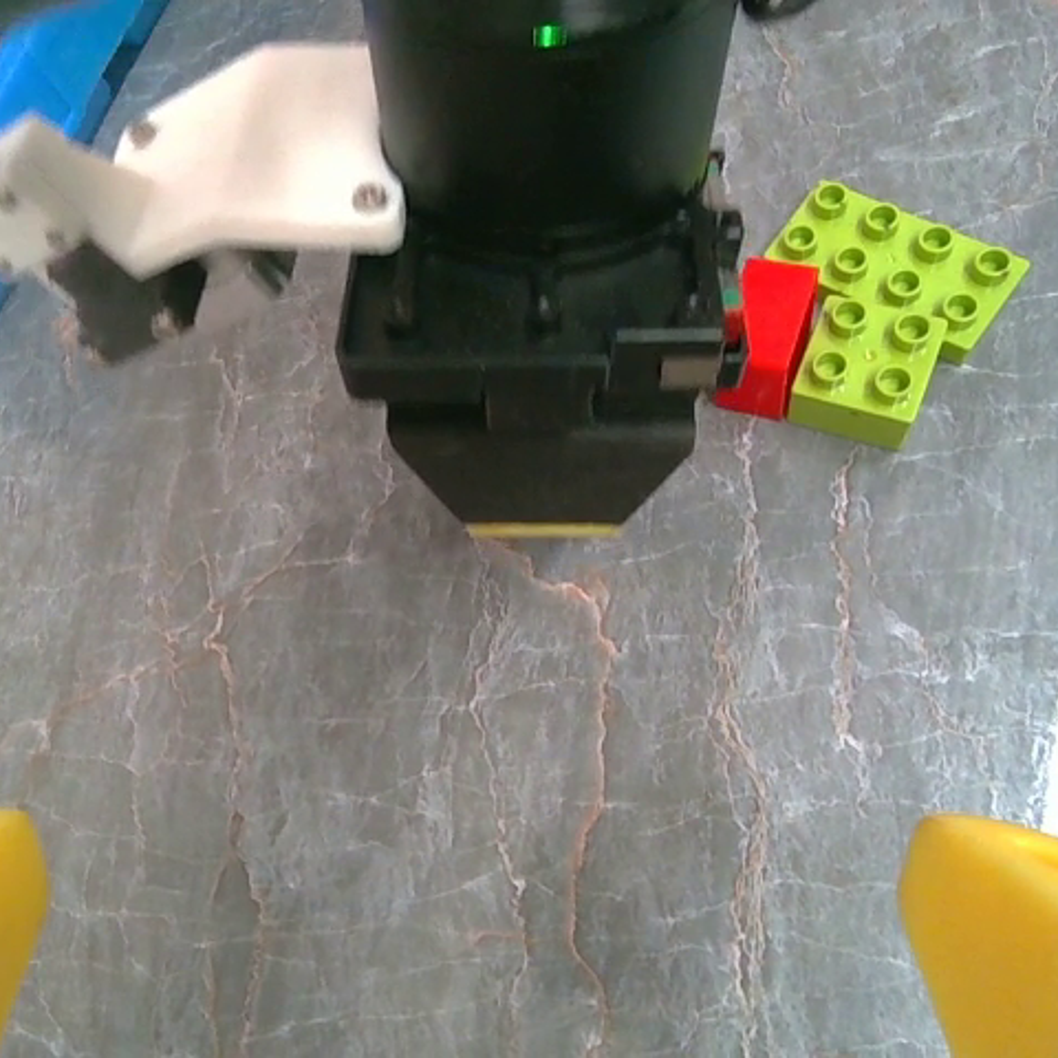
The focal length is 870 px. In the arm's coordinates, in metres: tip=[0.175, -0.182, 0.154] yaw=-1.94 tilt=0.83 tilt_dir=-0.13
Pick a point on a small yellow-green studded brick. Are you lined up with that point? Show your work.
Small yellow-green studded brick: at (873, 252)
Spot straight below the gripper: (616, 850)
Gap right in the picture ≈ 0.086 m
Gap up in the picture ≈ 0.161 m
Picture right, in the arm's axes = (cos(yaw), sin(yaw)) = (cos(-1.94), sin(-1.94)) = (-0.361, -0.933)
Picture up, in the arm's axes = (-sin(yaw), cos(yaw)) = (0.933, -0.361)
Move = gap right × picture right + gap up × picture up = 0.086 × (-0.361, -0.933) + 0.161 × (0.933, -0.361) = (0.119, -0.138) m
New position = tip + move = (0.175, -0.182) + (0.119, -0.138) = (0.294, -0.320) m
Length of the move = √(0.119² + (-0.138)²) = 0.182 m
Lined up (within 0.02 m)? 0.182 ≥ 0.02, so no
